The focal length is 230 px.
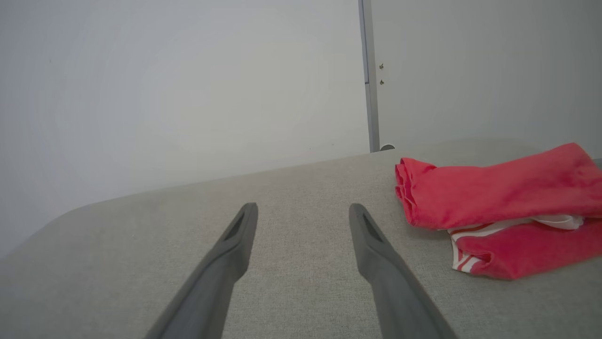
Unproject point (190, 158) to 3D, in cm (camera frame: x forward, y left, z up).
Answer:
(69.6, 33.1, 3.1)

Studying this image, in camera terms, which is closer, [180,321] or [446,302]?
[180,321]

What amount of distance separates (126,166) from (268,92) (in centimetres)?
51.9

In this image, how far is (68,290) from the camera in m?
0.296

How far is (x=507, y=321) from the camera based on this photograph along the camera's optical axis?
0.551 ft

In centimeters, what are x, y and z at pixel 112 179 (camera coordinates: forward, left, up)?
(74.8, 61.7, -3.4)

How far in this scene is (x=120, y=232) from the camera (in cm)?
39.1

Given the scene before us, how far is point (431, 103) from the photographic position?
25.55 inches

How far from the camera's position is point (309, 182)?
38.6 centimetres

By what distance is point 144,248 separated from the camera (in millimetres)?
332

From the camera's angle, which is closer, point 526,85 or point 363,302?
point 363,302

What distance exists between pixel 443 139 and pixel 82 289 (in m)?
0.861

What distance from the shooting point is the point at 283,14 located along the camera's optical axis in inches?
19.73

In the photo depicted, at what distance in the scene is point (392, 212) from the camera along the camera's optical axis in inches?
11.32

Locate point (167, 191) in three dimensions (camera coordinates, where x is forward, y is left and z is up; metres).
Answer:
(0.504, 0.290, -0.049)

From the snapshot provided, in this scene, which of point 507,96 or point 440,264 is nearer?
point 440,264

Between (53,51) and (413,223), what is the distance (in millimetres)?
888

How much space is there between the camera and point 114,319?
24.4 centimetres

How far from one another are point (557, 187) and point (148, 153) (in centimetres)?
85.8

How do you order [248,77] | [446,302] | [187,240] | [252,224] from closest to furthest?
[252,224] → [446,302] → [187,240] → [248,77]

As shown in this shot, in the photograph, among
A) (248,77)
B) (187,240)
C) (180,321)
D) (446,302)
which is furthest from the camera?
(248,77)

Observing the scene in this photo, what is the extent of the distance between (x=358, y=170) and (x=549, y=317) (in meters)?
0.269
